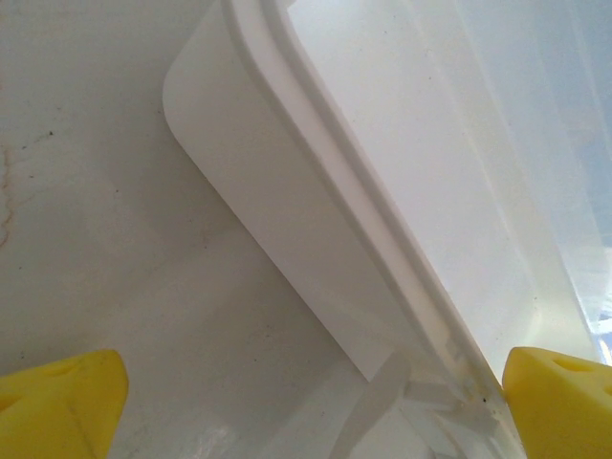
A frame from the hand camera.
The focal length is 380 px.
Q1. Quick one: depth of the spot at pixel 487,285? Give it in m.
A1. Roughly 0.22 metres from the viewpoint.

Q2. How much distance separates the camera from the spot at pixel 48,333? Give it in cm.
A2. That's 10 centimetres.

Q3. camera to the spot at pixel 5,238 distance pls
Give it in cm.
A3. I'd say 9 centimetres.

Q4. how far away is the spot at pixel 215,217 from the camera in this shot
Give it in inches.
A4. Depth: 5 inches.

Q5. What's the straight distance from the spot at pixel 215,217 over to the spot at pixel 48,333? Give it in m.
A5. Somewhere around 0.05 metres.

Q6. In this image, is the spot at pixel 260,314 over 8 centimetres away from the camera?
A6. yes

